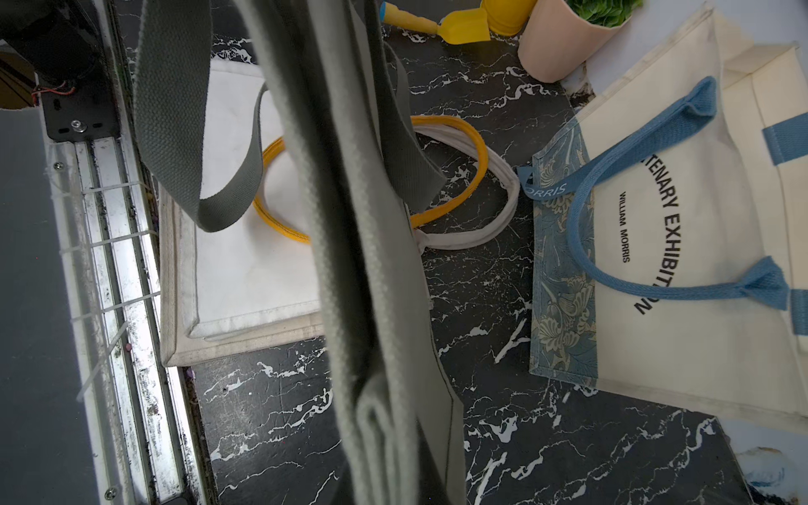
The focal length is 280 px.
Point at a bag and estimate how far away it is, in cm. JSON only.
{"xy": [688, 219], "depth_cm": 26.7}
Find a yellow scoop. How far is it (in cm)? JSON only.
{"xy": [464, 27], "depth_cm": 50.1}
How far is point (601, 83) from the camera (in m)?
0.50
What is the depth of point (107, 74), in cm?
37.4
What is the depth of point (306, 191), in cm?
6.0
